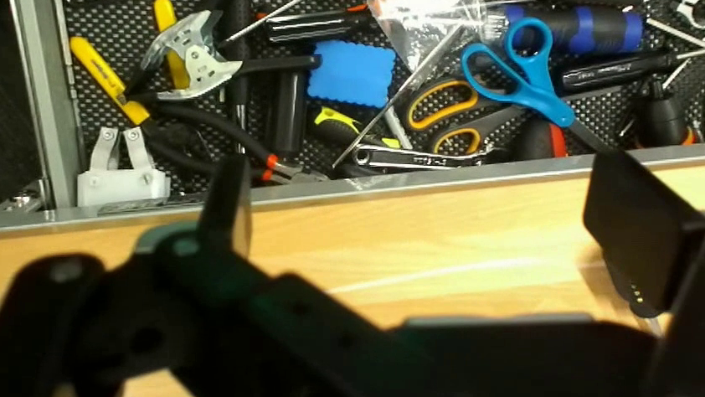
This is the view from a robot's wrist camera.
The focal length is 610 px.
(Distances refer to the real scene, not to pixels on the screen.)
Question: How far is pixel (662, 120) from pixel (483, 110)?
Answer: 0.170 m.

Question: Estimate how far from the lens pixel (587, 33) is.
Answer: 0.549 m.

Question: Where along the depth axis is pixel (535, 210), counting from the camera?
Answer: 0.479 m.

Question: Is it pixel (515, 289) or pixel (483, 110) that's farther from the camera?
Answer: Pixel (483, 110).

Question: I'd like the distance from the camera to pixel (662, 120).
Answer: 0.590 m.

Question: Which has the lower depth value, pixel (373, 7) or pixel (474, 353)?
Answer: Pixel (474, 353).

